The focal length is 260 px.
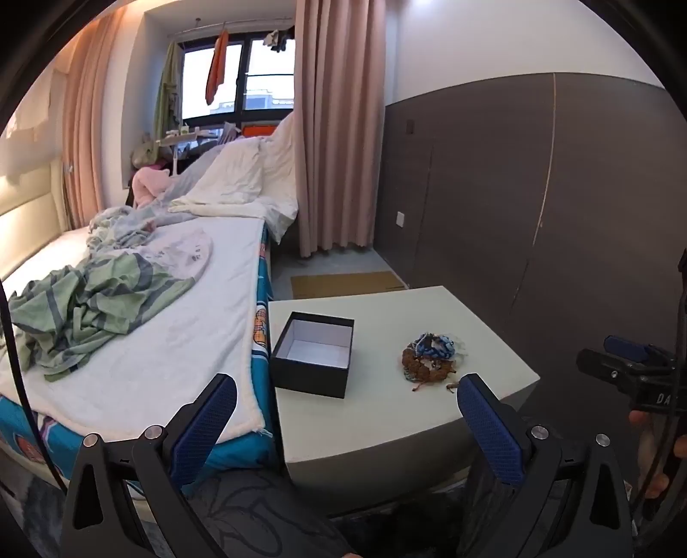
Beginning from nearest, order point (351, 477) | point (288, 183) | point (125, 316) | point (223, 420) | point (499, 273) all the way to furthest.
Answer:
point (223, 420), point (351, 477), point (125, 316), point (499, 273), point (288, 183)

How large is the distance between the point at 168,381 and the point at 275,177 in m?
1.69

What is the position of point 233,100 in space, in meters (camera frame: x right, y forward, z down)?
(-1.176, 2.012, -2.074)

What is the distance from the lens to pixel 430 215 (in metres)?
1.32

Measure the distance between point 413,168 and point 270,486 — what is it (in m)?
1.60

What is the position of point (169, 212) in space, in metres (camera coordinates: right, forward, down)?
(-0.986, 1.186, -0.479)

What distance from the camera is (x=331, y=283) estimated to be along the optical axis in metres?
1.62

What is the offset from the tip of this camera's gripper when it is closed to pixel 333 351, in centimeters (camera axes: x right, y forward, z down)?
(-2.0, 30.9, 5.5)

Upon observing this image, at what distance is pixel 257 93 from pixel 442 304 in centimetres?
287.7

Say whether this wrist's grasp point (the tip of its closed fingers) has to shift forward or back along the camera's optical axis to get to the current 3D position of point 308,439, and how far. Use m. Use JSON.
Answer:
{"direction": "forward", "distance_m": 0.161}

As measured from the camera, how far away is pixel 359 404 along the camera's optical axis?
1.145ft

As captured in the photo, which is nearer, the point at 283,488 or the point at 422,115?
the point at 283,488

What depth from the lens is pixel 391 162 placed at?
1.67 meters

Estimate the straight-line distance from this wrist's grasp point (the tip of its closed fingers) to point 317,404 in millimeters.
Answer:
243

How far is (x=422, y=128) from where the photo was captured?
1235mm

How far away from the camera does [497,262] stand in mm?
888

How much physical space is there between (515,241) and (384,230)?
1217 mm

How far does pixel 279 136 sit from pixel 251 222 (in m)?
1.09

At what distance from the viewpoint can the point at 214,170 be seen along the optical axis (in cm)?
149.9

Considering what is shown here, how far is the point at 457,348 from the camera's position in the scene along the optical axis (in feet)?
1.52

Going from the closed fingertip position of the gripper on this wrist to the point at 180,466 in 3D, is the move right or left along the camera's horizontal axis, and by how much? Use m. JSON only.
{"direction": "left", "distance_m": 0.049}

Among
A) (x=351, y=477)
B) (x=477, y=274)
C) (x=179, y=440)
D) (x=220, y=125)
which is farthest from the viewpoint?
(x=220, y=125)

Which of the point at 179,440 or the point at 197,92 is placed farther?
the point at 197,92

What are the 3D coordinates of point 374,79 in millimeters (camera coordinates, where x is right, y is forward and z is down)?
(206, 1384, -1547)

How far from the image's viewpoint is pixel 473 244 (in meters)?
1.02

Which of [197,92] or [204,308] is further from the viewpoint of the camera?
[197,92]

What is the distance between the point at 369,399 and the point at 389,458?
0.09 m
